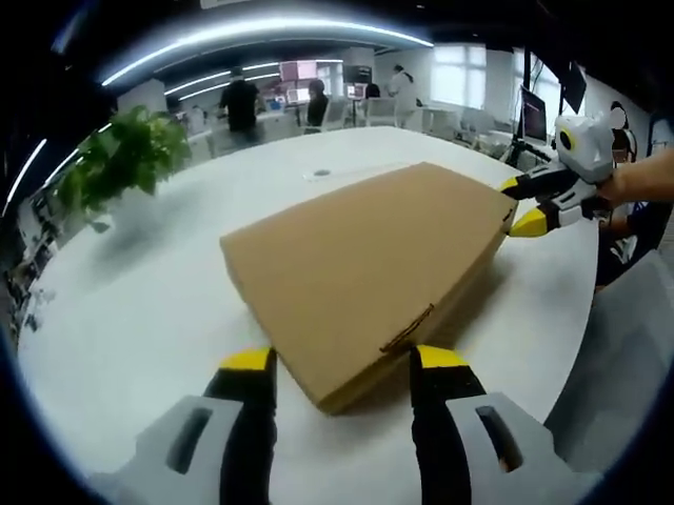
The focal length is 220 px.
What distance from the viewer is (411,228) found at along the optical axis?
15.7cm

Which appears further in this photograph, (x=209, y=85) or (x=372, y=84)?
(x=209, y=85)

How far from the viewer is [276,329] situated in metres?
0.100

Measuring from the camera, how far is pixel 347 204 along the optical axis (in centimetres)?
18.6

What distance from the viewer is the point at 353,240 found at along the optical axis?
0.149 meters

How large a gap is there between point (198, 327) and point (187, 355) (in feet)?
0.120

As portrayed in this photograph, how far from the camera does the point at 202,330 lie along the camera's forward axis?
0.646 ft

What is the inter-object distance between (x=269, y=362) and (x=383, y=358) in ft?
0.179

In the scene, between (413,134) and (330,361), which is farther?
(413,134)

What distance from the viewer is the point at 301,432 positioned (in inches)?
5.00

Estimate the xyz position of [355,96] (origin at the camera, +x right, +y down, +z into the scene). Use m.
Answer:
(0.180, -2.645, 3.147)

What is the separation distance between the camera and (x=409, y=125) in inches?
130.62

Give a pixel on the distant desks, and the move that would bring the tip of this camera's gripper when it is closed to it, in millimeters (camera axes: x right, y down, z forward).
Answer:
(278, 122), offset (-894, -1783, 2433)

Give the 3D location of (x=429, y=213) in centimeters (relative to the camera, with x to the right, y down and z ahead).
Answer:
(6.9, -3.1, 17.3)

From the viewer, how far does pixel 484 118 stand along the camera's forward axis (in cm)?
327.1

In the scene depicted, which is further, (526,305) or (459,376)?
(526,305)

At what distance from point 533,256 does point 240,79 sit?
301.0 cm

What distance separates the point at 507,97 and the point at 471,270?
5.121 m
